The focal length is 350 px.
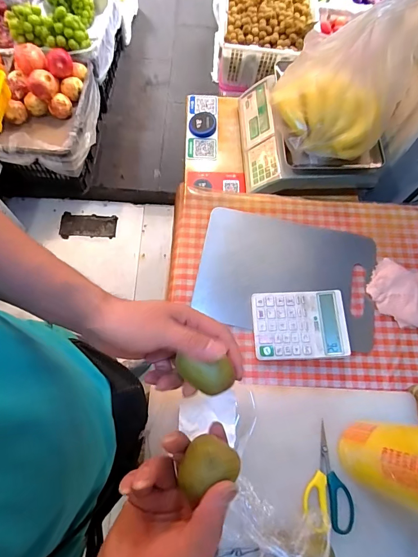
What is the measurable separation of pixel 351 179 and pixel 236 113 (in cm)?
39.8

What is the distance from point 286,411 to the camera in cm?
59.0

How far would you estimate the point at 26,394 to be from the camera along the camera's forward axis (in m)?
0.282

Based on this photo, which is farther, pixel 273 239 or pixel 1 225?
pixel 273 239

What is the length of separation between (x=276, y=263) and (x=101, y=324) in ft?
1.477

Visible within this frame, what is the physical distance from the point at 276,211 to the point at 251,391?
1.211ft

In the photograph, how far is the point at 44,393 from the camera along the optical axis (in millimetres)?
306

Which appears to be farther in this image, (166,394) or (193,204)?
(193,204)

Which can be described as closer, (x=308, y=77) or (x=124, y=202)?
(x=308, y=77)

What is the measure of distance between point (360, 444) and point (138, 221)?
4.465 ft

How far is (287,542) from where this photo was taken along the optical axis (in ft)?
1.580

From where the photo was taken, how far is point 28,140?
50.54 inches

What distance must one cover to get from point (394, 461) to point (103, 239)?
144.8cm

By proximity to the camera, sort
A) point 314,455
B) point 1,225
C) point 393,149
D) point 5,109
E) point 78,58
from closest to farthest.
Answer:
point 1,225, point 314,455, point 393,149, point 5,109, point 78,58

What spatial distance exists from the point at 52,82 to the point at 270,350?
1359mm

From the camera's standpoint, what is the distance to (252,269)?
69.2 centimetres

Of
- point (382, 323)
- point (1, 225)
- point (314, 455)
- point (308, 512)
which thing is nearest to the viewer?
point (1, 225)

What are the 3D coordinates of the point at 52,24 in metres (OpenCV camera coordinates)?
(-0.632, -1.026, 1.381)

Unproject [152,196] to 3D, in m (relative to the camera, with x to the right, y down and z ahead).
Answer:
(-0.269, -0.388, 1.641)

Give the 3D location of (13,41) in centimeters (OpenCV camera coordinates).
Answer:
(-83.2, -100.5, 144.7)

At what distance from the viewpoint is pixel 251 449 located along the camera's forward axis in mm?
564

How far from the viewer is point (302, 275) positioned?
689 mm

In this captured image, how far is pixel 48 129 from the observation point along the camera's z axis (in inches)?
55.48
